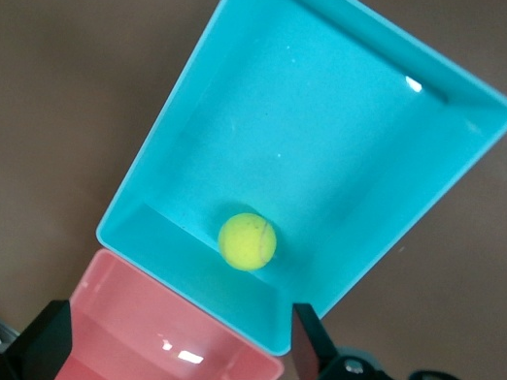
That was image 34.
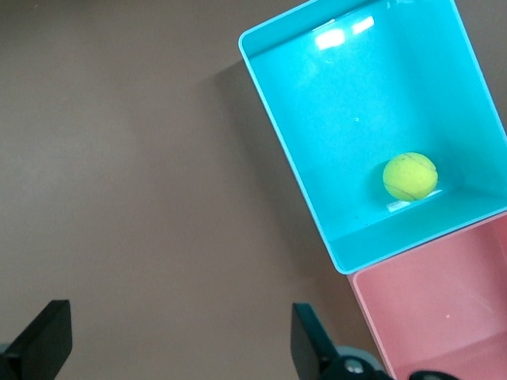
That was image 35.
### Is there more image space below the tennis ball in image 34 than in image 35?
no

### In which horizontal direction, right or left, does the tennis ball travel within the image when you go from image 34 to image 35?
right

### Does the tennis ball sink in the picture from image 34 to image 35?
no

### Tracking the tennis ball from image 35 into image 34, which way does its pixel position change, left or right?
left

